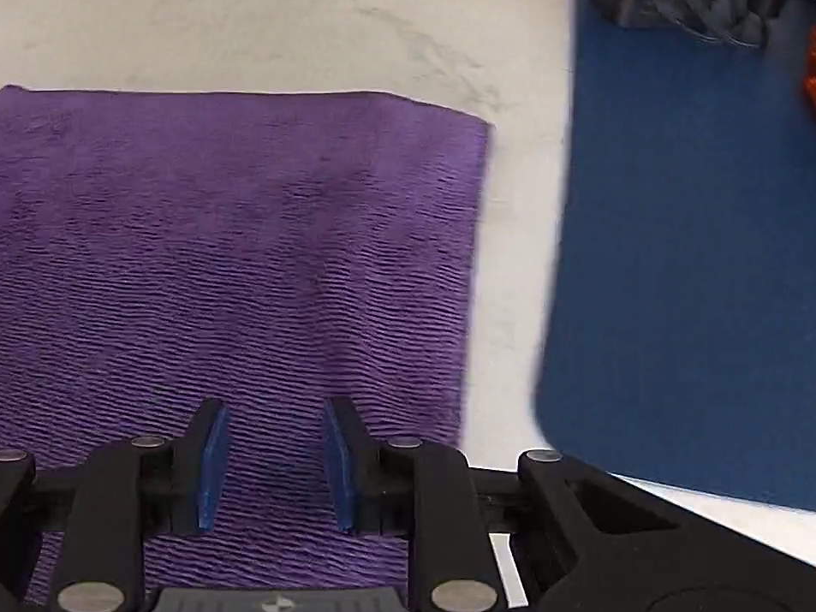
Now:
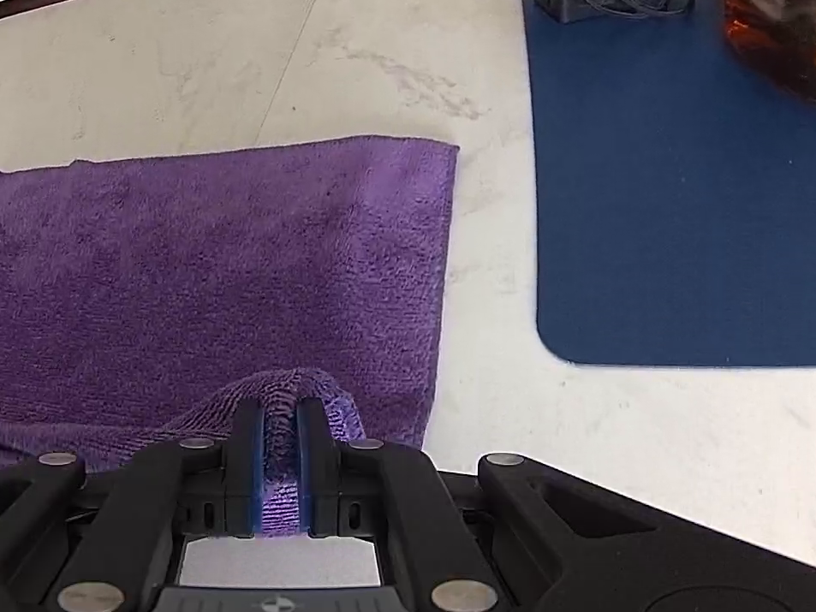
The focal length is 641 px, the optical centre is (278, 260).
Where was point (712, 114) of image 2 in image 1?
[781, 171]
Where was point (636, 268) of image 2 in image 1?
[674, 344]
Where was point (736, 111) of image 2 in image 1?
[808, 175]
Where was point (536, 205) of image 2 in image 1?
[559, 234]
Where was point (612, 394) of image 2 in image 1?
hidden
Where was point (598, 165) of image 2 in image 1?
[642, 200]
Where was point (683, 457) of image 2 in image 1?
out of view
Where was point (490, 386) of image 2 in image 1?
hidden
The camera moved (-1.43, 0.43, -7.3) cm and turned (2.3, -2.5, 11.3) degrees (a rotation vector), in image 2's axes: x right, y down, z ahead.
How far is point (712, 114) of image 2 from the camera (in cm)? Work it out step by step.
Same point in image 1: (781, 171)
Lens distortion: too large to triangulate
Estimated depth ≈ 28.2 cm
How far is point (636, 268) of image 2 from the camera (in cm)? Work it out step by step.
Same point in image 1: (674, 344)
Lens distortion: too large to triangulate
Estimated depth ≈ 24.2 cm
